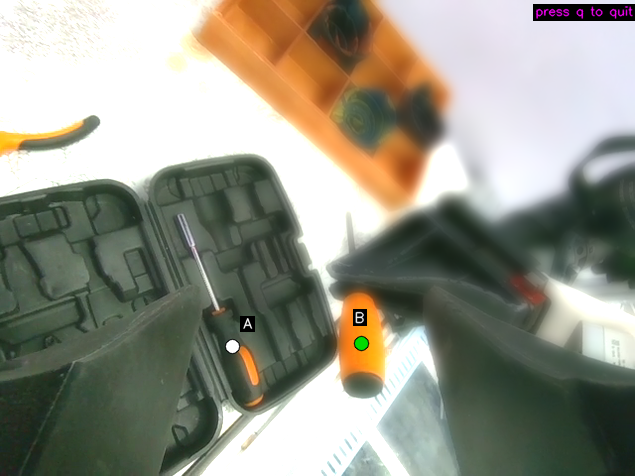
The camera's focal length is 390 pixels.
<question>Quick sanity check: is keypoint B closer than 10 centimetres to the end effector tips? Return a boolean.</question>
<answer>true</answer>
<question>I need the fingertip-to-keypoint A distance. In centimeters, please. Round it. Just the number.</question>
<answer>25</answer>
